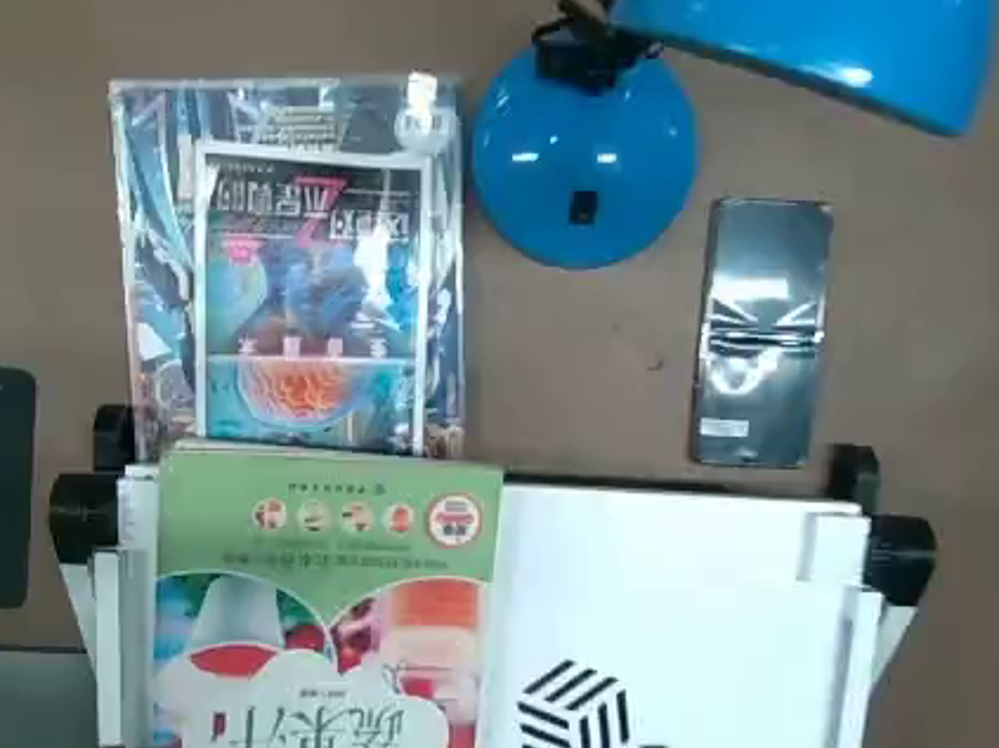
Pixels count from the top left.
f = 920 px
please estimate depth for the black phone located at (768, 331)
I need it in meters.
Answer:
0.577 m
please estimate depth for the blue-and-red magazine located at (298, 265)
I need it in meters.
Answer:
0.550 m
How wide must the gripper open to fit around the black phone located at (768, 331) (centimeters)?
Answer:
7.8 cm
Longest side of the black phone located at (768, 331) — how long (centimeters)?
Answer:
16.8 cm
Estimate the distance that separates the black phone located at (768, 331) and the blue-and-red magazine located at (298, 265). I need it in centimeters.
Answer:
29.6 cm
